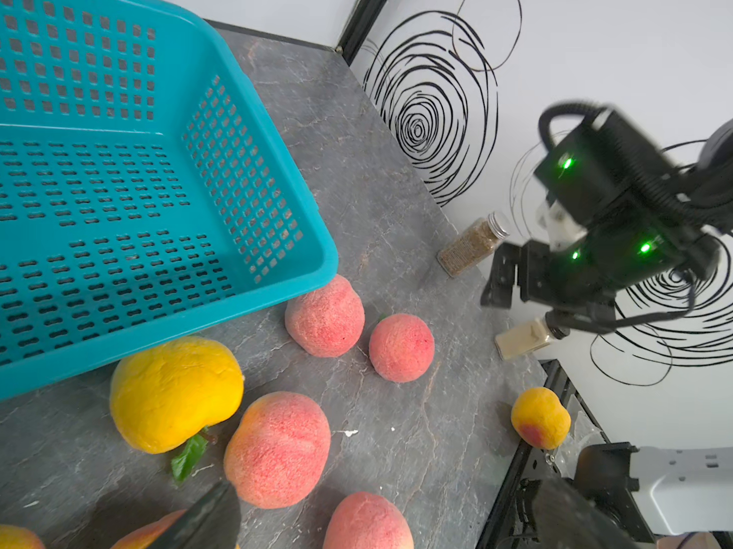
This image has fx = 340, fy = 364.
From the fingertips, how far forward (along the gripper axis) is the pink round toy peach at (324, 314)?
Roughly 209 millimeters ahead of the tips.
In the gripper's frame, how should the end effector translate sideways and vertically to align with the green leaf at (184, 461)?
The sideways and vertical offset from the gripper's axis to the green leaf at (184, 461) is 145 millimeters to the left and 116 millimeters down.
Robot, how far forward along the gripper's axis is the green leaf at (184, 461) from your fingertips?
Looks like 105 millimeters.
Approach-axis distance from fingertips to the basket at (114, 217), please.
About 225 millimeters along the axis.
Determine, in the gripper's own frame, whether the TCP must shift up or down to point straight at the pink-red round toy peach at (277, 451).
To aim directly at the pink-red round toy peach at (277, 451), the end effector must shift, in its own frame, down.
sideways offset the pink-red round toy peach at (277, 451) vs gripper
Roughly 74 millimeters to the left for the pink-red round toy peach at (277, 451).
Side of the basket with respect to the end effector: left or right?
Easy: left.
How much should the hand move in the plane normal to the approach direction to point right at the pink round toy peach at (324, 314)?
The sideways and vertical offset from the gripper's axis to the pink round toy peach at (324, 314) is 56 millimeters to the left and 59 millimeters down.
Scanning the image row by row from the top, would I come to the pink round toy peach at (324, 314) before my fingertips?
Yes.
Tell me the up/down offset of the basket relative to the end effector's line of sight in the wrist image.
About 20 millimeters up.
